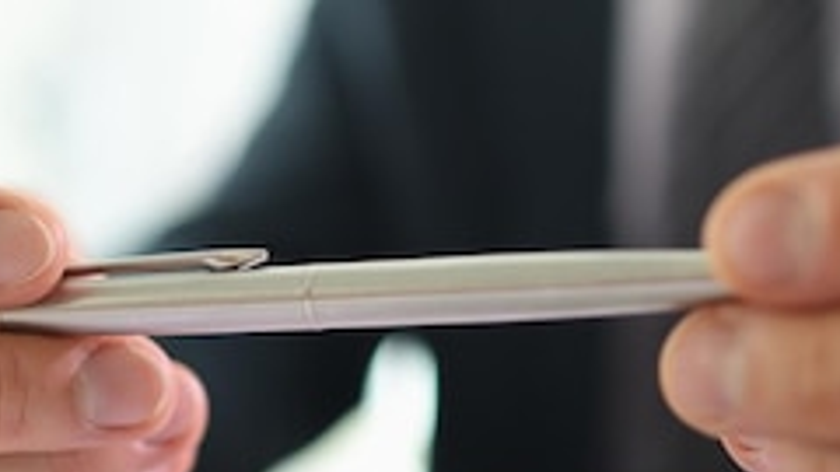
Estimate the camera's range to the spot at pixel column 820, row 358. Approximately 423 millimeters.
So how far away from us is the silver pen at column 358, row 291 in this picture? Approximately 463 millimeters.
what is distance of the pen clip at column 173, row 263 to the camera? Approximately 505 millimeters.
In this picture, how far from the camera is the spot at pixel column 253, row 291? Approximately 478 millimeters.
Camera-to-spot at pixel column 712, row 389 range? Approximately 435 millimeters.
